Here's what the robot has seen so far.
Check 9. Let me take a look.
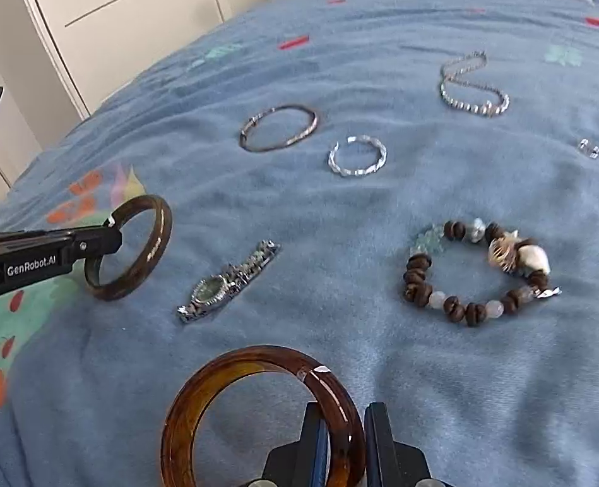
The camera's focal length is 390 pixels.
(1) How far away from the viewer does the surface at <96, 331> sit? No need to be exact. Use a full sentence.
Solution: Measured from the camera, the surface at <96, 331> is 9 inches away.
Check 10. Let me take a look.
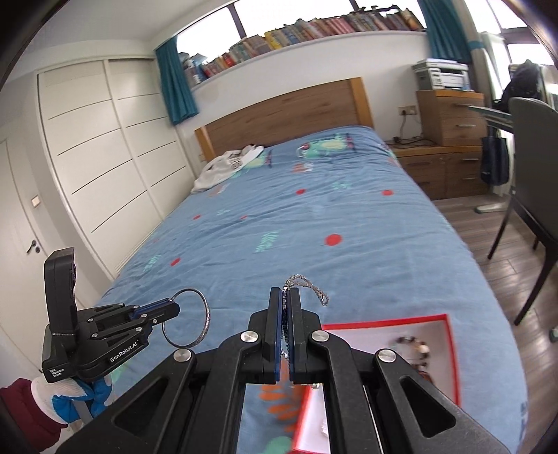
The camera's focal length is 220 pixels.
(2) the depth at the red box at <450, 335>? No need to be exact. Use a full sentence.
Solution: Seen from the camera, the red box at <450, 335> lies at a depth of 8 inches.
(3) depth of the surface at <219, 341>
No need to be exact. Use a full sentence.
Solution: Measured from the camera, the surface at <219, 341> is 15 inches away.
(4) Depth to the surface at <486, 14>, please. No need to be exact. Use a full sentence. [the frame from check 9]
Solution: The camera sees the surface at <486, 14> at a depth of 20 inches.
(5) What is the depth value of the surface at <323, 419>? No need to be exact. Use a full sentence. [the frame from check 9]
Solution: The surface at <323, 419> lies at roughly 4 inches from the camera.
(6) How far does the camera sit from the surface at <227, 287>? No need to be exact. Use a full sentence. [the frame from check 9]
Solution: The distance between the lens and the surface at <227, 287> is 9 inches.
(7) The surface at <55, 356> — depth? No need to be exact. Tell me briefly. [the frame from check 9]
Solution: The surface at <55, 356> sits 9 inches from the camera.
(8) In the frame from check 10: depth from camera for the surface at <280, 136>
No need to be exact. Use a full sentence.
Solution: The z-distance from the camera to the surface at <280, 136> is 66 inches.
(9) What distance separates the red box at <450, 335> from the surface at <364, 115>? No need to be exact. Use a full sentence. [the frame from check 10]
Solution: Between the red box at <450, 335> and the surface at <364, 115>, the distance is 67 inches.
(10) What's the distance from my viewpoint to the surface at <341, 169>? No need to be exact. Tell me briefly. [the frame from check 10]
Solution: The scene depth at the surface at <341, 169> is 38 inches.
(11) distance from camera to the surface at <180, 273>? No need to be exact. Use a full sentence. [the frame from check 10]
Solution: The distance between the lens and the surface at <180, 273> is 25 inches.
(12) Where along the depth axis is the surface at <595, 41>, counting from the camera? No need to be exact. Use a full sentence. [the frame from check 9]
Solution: The surface at <595, 41> appears at a camera distance of 16 inches.
